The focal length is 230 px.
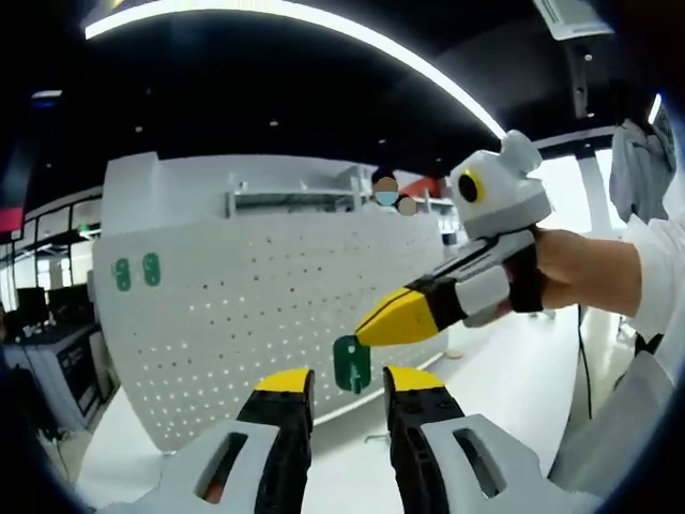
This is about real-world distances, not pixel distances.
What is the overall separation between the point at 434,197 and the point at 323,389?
492.0 centimetres

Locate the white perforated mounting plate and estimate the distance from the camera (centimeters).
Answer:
(257,311), 30.6 centimeters

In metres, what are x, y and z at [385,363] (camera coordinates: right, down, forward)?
(0.082, 0.208, 0.429)

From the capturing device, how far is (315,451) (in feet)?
0.866

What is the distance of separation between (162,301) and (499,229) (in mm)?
381

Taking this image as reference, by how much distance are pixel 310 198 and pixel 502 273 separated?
9.141 feet

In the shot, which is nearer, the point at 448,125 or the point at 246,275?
the point at 246,275

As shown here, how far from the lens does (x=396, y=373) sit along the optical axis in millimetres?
93

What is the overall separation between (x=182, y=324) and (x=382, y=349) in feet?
1.175

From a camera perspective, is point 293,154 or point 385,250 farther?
point 293,154

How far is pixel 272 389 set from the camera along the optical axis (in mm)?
81

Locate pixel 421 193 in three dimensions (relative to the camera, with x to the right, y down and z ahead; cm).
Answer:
(154.2, -140.1, 432.2)

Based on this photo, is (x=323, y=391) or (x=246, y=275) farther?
(x=323, y=391)

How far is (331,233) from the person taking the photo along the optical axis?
0.376 meters

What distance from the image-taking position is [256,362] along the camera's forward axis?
29.8cm

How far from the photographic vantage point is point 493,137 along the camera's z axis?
3.105 m

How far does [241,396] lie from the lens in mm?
278

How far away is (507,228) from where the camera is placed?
0.128 meters
